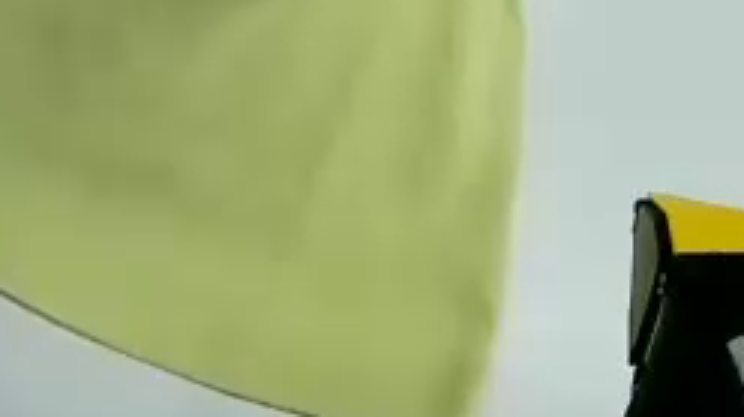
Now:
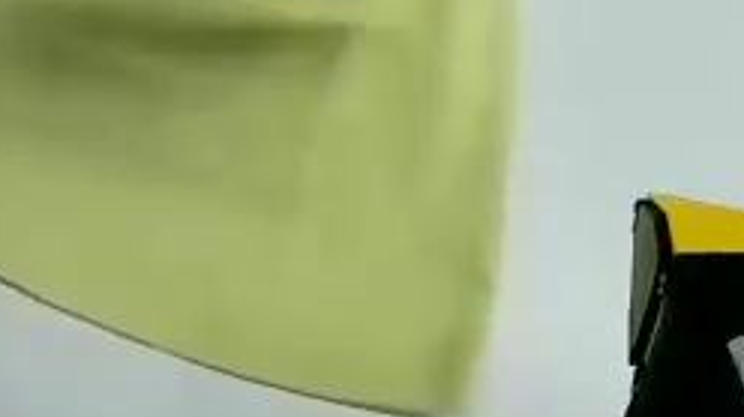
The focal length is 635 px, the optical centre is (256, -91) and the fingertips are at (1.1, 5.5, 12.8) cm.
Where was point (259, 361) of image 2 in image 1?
[262, 382]
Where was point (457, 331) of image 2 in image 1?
[460, 359]
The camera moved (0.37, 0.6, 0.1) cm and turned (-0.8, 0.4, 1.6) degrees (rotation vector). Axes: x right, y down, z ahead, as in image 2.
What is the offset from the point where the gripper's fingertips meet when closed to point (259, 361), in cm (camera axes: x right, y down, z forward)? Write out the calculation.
In image 1: (262, 382)
Lens distortion: too large to triangulate
Depth ~ 15.0 cm
Right of the camera ~ 0.1 cm
Down from the camera ~ 13.1 cm
Offset = (right, down, depth) - fingertips = (0.1, 13.1, 15.0) - (1.1, 5.5, 12.8) = (-1.0, 7.6, 2.2) cm
Between the fingers? no
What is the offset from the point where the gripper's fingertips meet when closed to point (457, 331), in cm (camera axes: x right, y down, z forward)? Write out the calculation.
In image 1: (460, 359)
Lens distortion: too large to triangulate
Depth ~ 14.8 cm
Right of the camera ~ 5.8 cm
Down from the camera ~ 12.3 cm
Offset = (right, down, depth) - fingertips = (5.8, 12.3, 14.8) - (1.1, 5.5, 12.8) = (4.7, 6.8, 2.0) cm
Between the fingers? no
